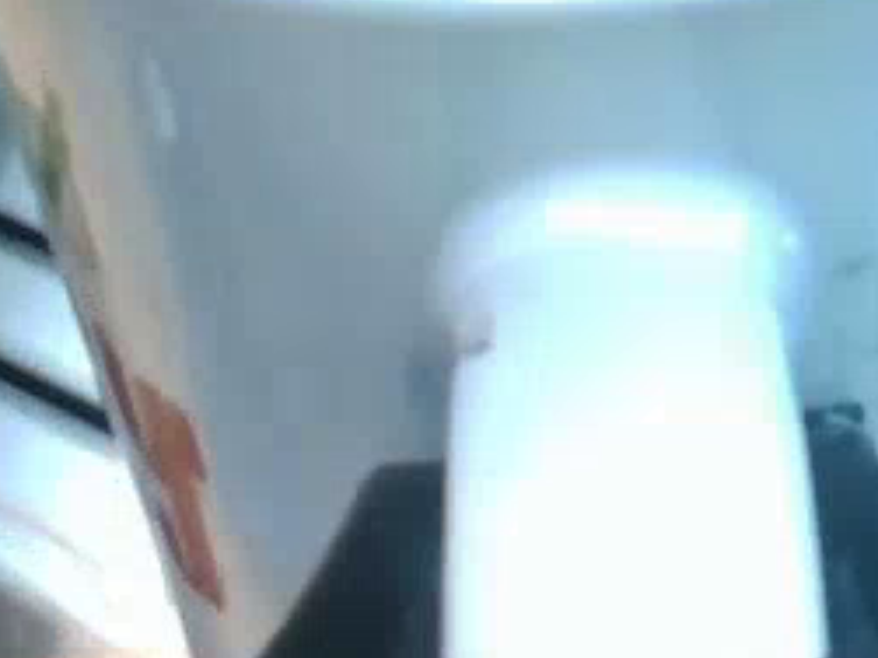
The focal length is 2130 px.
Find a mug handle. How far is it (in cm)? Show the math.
Pixel: (624, 404)
Opposite edges: (441, 574), (817, 538)
Span in the image = √((817 - 441)² + (574 - 538)²) = 378 px
Actual span ≈ 1.6 cm
Depth = focal length × actual span / span in the image = 2130 × 1.6 / 378 = 9.0 cm
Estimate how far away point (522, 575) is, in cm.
9.2
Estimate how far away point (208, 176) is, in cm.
11.9
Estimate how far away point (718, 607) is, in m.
0.09
